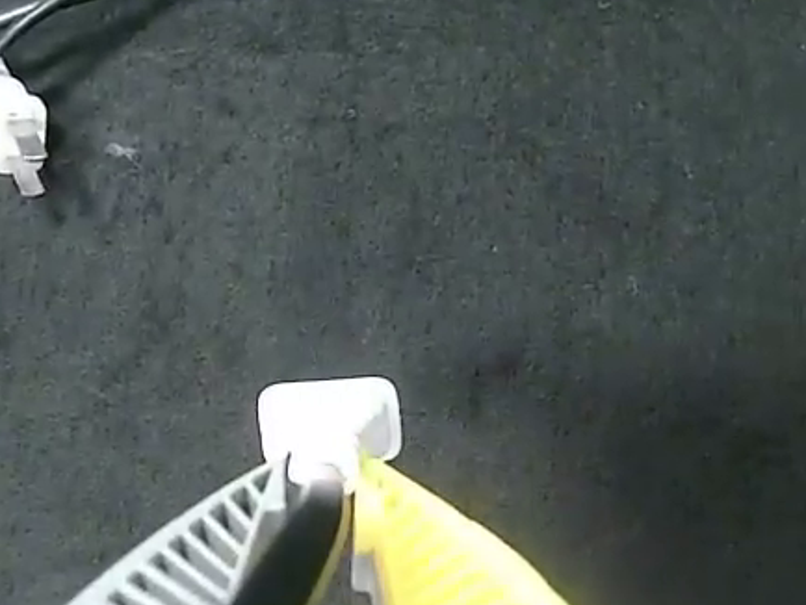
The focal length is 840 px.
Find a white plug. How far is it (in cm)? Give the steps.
Position in the image: (12, 112)
Endpoints: (8, 72), (26, 195)
Size in pixels = sqrt((26 - 8)^2 + (195 - 72)^2) = 124 px
True size: about 3.4 cm
Distance = focal length * true size / size in pixels = 840 * 3.4 / 124 = 23.0 cm
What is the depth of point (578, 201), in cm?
21.1
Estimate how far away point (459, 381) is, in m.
0.209
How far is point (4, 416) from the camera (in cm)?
22.9
